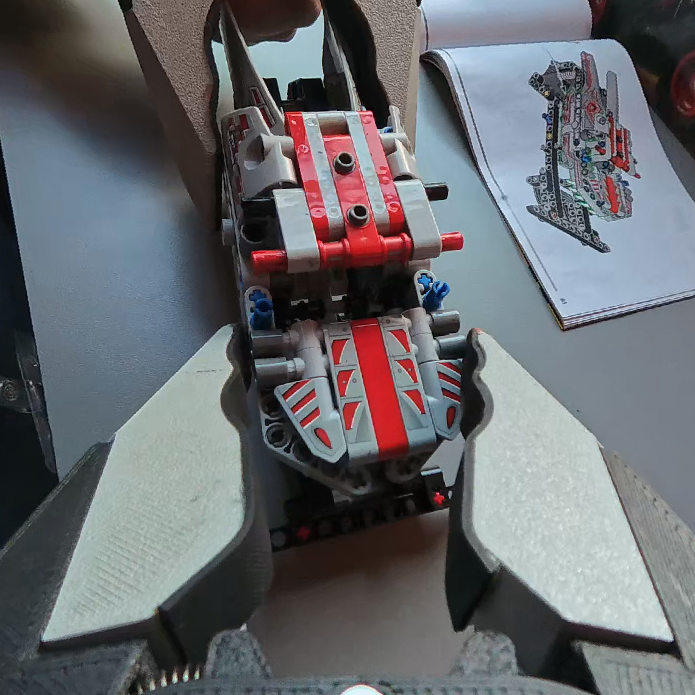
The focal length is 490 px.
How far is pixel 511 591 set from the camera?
2.53 inches

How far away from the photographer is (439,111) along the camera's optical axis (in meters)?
0.291

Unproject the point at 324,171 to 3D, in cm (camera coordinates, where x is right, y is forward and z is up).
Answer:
(-0.6, 13.3, 4.5)

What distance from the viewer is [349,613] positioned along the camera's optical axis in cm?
16.4

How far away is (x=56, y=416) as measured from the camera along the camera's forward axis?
18.1 centimetres

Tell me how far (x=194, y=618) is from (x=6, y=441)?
180mm

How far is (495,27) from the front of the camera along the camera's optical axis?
0.317 metres

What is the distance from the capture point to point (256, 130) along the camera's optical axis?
0.139m

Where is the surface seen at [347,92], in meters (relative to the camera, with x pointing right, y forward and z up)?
(0.001, 0.168, 0.083)

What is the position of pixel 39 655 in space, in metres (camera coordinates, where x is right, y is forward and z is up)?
(-0.037, 0.057, -0.037)

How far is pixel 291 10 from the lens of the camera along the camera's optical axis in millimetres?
212

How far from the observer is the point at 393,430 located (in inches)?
4.88

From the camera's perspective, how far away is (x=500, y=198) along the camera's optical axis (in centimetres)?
26.6
